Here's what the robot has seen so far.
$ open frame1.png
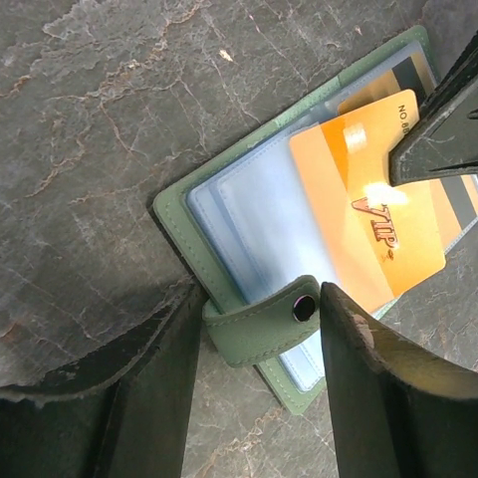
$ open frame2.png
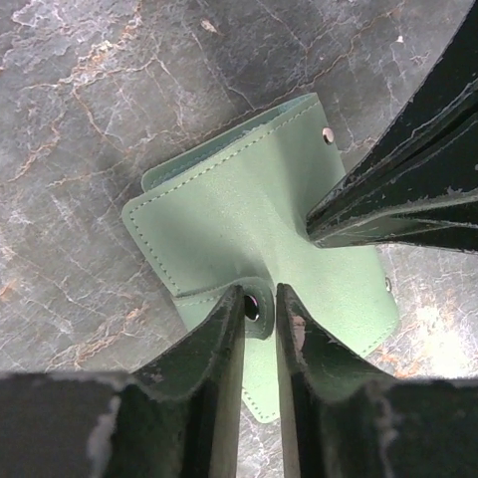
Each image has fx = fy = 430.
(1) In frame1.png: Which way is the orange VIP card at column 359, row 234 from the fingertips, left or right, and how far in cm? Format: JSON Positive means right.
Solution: {"right_cm": 4.2}
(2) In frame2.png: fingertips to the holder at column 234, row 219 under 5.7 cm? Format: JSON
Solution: {"answer": true}
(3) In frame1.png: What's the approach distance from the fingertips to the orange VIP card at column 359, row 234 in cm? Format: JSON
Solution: {"answer_cm": 3.7}
